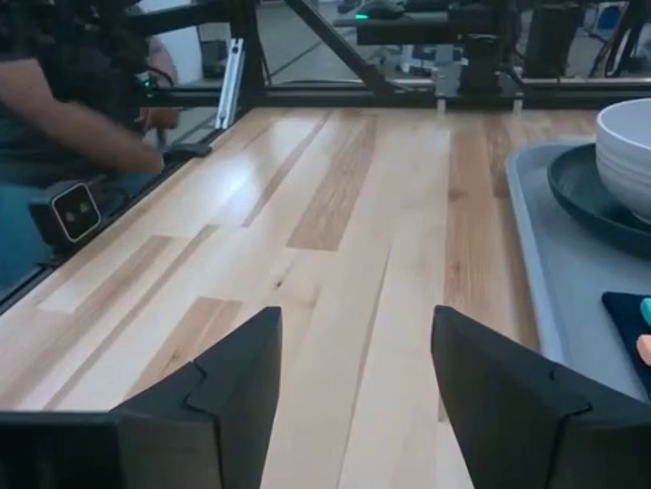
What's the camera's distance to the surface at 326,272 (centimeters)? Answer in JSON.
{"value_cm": 35}
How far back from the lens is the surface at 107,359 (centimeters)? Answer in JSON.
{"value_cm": 28}
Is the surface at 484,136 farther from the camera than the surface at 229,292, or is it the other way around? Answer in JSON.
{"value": "surface at 484,136"}
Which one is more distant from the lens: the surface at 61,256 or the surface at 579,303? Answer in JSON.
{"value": "surface at 61,256"}
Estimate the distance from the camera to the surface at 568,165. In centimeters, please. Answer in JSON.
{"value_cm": 42}
